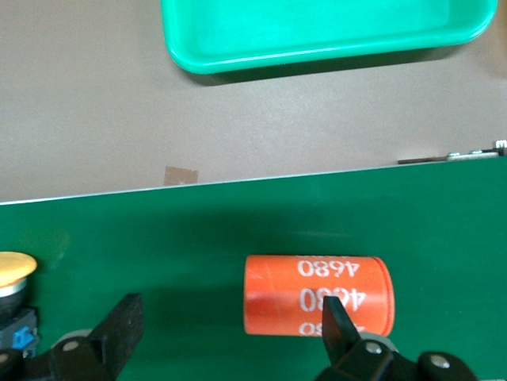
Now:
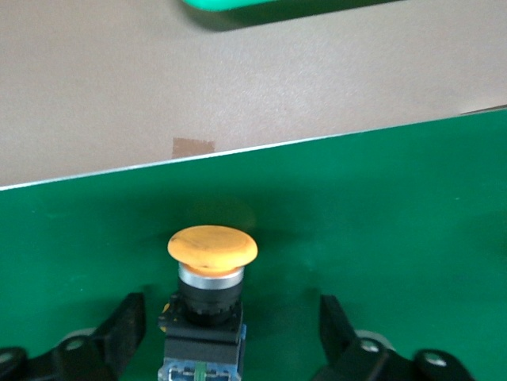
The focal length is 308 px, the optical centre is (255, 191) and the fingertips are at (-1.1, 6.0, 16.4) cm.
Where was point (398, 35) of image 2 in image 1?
[349, 95]
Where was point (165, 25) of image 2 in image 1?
[165, 79]
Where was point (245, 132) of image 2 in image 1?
[223, 164]
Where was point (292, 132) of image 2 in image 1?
[260, 167]
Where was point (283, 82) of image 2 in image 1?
[255, 128]
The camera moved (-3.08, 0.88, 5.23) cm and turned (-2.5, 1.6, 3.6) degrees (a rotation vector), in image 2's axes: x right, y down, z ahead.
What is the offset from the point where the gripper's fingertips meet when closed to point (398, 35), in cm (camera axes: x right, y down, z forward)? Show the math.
Same point in image 1: (349, 95)
Lens distortion: small
Without the rotation = (349, 95) rotated by (2.5, -1.6, -3.6) degrees = (334, 75)
Parallax in x = 334 - 398 = -64 px
Pixels from centre = 334 - 255 = 79 px
Depth = (focal length · move right - pixels from centre · move ahead) / parallax = (308 · (-3.08) - 79 · 5.23) / (-64) = (-948.64 - 413.17) / (-64) = -1361.81 / (-64) = 21.3 cm
Right of the camera ≈ 10.0 cm
Down from the camera ≈ -11.0 cm
Offset = (right, down, depth) - fingertips = (10.0, -11.0, 21.3) - (-1.1, 6.0, 16.4) = (11.1, -17.0, 4.9) cm
Between the fingers? no
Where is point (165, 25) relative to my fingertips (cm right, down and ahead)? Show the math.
Same point in image 1: (165, 79)
Lens distortion: small
Without the rotation = (165, 79) rotated by (2.5, -1.6, -3.6) degrees = (146, 69)
Parallax in y = 69 - 25 = 44 px
Pixels from centre = 69 - 191 = -122 px
Depth = (focal length · move down - pixels from centre · move ahead) / parallax = (308 · 0.88 - (-122) · 5.23) / 44 = (271.04 - (-638.06)) / 44 = 909.1 / 44 = 20.7 cm
Right of the camera ≈ -6.1 cm
Down from the camera ≈ -11.3 cm
Offset = (right, down, depth) - fingertips = (-6.1, -11.3, 20.7) - (-1.1, 6.0, 16.4) = (-5.0, -17.3, 4.3) cm
Between the fingers? no
